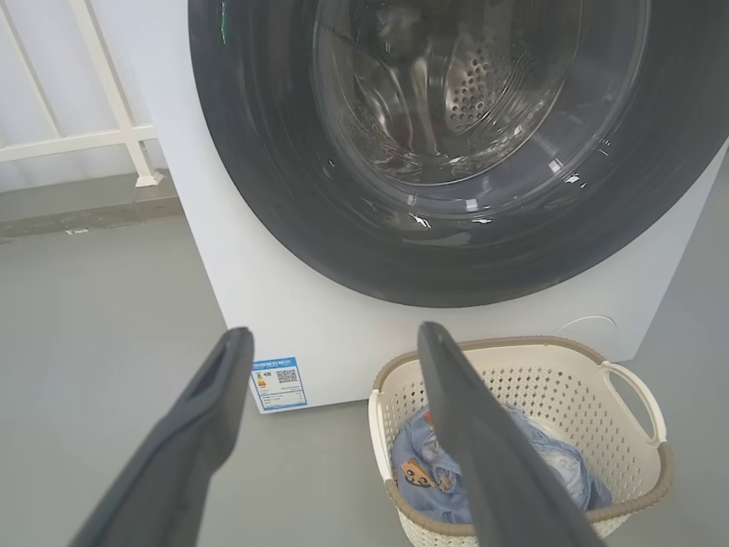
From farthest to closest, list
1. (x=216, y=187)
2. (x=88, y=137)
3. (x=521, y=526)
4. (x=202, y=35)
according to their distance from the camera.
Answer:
(x=88, y=137) → (x=216, y=187) → (x=202, y=35) → (x=521, y=526)

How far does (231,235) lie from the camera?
1.432 ft

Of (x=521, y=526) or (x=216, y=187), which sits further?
(x=216, y=187)

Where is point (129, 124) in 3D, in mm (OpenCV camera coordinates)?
(-605, -384, 1036)

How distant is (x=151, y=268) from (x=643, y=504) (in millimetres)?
980

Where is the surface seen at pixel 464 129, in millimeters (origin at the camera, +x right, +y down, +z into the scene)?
(110, -159, 467)

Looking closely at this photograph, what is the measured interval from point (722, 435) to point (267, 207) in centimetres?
65.0

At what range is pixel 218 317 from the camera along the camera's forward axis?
2.667 ft

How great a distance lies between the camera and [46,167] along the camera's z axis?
3.809ft

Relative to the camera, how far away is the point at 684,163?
1.311 feet

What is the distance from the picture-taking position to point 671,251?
52.7 centimetres

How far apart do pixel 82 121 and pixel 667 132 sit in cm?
124.4

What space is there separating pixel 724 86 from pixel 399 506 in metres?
0.472

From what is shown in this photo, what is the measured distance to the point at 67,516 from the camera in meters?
0.520

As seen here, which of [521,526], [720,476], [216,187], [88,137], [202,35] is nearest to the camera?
[521,526]

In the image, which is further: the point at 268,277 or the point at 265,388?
the point at 265,388

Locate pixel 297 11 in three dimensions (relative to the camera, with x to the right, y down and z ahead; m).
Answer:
(-0.053, -0.209, 0.324)

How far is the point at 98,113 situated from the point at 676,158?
3.987ft

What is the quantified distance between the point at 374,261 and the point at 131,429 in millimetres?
476

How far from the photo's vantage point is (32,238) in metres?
1.158

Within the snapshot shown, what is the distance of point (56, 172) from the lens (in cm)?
117.5

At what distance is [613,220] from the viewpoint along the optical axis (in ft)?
1.422

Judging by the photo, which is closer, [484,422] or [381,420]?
[484,422]
